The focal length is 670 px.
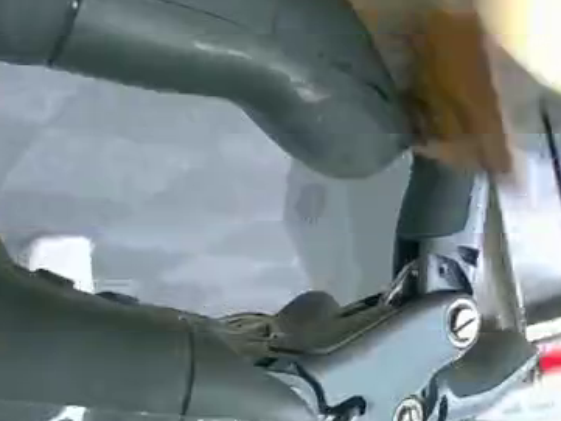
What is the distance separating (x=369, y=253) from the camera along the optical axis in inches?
48.22

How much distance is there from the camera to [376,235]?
124.9 centimetres

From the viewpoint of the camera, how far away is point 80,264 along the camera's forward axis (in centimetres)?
289.1

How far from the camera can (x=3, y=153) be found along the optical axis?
7.318 feet

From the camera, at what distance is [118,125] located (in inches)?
85.36

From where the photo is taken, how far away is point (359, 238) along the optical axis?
122.8 centimetres

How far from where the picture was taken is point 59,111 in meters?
2.055

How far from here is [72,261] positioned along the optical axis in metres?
2.869
